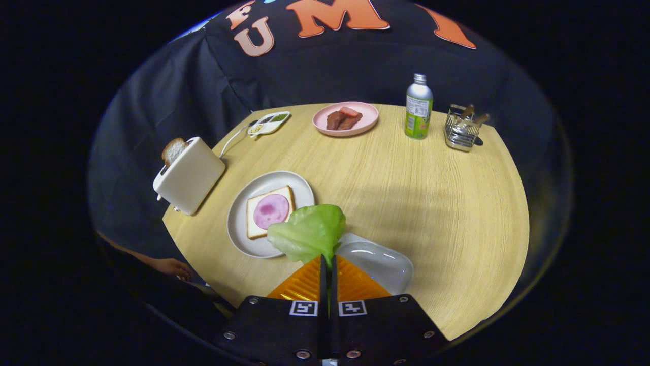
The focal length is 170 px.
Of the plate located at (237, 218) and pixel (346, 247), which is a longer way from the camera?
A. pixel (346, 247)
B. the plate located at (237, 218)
B

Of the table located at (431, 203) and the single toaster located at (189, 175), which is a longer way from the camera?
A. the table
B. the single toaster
B

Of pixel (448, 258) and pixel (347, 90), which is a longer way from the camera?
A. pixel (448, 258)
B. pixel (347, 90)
B

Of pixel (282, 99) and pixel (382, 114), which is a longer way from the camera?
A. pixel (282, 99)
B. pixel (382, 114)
A

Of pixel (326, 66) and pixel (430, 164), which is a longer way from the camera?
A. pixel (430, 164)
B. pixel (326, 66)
B

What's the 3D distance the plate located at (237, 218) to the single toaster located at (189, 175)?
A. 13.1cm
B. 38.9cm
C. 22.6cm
C

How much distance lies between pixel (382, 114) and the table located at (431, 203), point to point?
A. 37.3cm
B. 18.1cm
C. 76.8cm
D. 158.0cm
A

